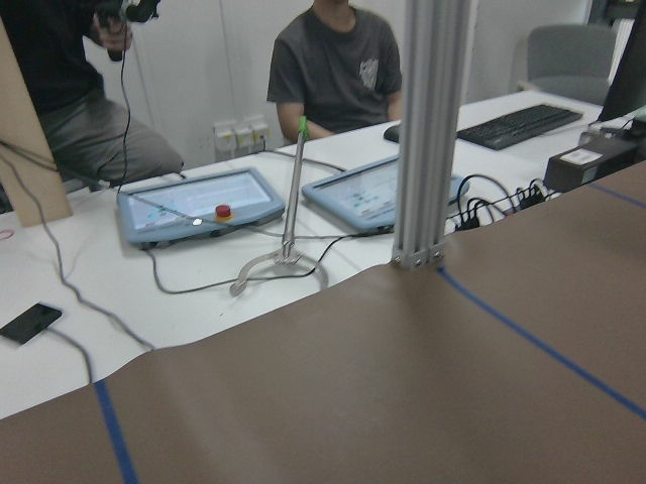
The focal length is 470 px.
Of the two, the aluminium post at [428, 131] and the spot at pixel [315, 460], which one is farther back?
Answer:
the aluminium post at [428, 131]
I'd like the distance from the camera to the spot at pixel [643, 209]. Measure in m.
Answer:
0.738 m
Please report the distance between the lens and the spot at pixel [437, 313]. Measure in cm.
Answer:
53.1 cm
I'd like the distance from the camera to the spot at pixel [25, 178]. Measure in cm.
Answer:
85.9 cm
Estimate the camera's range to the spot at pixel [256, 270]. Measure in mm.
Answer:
773 mm
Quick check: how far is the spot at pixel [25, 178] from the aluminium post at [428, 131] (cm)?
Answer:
74.2 cm
